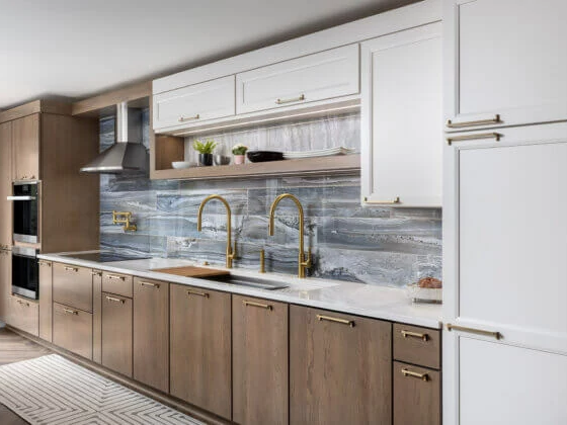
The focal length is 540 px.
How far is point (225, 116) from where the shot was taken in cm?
359

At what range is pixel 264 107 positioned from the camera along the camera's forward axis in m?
3.33

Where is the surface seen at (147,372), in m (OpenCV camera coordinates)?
(-0.93, 1.10, 3.73)

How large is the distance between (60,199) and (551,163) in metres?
4.54

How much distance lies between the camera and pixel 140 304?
377 centimetres

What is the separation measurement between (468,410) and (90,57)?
10.9 feet

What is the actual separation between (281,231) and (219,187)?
0.74m

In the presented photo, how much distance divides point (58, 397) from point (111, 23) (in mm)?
2553

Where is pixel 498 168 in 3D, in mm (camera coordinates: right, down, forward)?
(820, -168, 2052)

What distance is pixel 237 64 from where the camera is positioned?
3503 mm

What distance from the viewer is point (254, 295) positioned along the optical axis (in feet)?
9.69

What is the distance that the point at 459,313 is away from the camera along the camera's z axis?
216 centimetres

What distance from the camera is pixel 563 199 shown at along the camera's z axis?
6.22ft

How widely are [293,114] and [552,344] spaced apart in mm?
1993

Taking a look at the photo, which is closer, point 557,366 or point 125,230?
point 557,366

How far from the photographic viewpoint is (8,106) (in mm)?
5794

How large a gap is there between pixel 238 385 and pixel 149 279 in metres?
1.04

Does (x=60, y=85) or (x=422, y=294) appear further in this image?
(x=60, y=85)

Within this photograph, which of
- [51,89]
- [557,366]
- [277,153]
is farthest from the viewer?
[51,89]

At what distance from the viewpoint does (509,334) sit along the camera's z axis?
2021 mm

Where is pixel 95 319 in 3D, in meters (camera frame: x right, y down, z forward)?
(-1.48, 0.84, 4.29)

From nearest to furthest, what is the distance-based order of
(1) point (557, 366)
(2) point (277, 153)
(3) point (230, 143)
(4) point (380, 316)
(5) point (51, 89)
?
(1) point (557, 366) < (4) point (380, 316) < (2) point (277, 153) < (3) point (230, 143) < (5) point (51, 89)
